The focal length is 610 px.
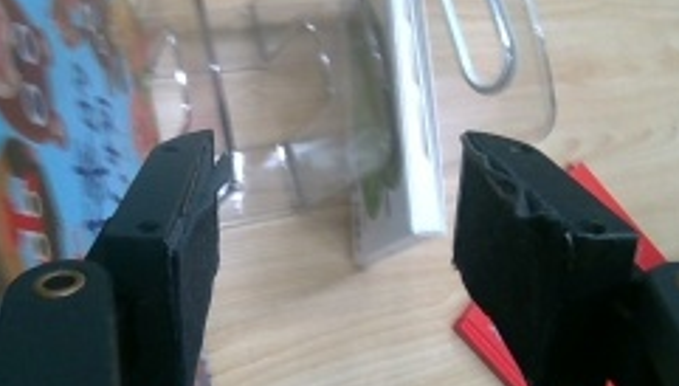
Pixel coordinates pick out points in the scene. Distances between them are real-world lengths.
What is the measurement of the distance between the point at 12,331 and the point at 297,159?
340 mm

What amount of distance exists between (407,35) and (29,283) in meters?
0.252

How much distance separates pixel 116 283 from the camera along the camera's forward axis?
0.074 metres

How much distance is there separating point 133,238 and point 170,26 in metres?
0.340

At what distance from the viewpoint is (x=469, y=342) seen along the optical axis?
16.70 inches

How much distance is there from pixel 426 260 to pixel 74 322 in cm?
37.6

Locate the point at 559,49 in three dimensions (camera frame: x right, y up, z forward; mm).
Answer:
(183, 121, 528)

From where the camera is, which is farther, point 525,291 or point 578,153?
point 578,153

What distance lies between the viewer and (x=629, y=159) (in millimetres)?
534

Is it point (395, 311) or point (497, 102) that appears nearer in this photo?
point (497, 102)

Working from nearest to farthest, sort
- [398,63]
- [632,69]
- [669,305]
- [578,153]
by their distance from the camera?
[669,305], [398,63], [578,153], [632,69]

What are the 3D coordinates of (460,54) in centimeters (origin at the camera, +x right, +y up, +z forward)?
(6.8, 7.8, 35.2)

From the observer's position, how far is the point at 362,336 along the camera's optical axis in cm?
39.5

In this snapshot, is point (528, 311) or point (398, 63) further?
point (398, 63)

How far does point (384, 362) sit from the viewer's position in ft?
1.308

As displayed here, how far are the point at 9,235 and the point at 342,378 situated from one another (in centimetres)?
28.3

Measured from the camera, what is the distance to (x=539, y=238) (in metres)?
0.082

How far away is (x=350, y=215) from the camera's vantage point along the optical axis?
40.8 cm

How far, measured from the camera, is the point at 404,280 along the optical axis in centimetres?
41.7

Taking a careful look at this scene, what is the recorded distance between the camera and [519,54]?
1.042ft

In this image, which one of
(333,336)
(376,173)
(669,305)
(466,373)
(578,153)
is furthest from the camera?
(578,153)

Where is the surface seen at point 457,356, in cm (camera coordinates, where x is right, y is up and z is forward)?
(7.8, -10.9, 42.2)

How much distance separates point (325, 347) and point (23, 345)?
33.4cm
